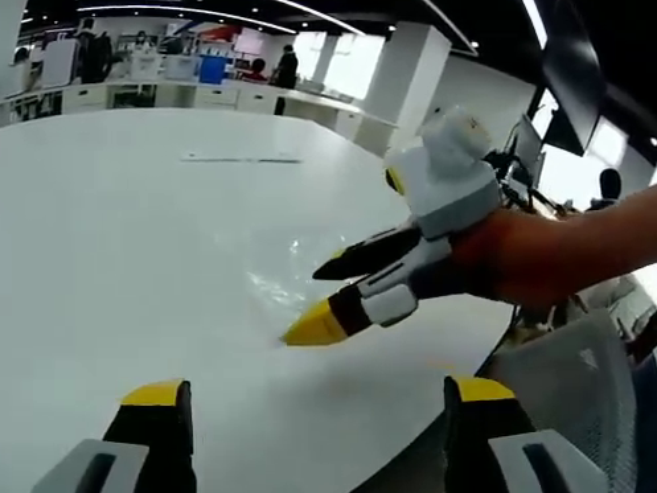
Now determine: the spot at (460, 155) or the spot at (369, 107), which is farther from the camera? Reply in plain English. Farther: the spot at (369, 107)
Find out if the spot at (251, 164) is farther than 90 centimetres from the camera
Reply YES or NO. NO
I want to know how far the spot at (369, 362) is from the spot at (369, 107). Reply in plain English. 462.5 centimetres or so.
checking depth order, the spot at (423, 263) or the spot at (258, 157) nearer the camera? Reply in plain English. It's the spot at (423, 263).
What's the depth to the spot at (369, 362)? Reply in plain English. It's about 24.9 centimetres away.
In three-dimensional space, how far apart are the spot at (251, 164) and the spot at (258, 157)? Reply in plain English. Approximately 5.3 centimetres.
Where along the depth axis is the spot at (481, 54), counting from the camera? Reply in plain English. Approximately 339.8 centimetres.
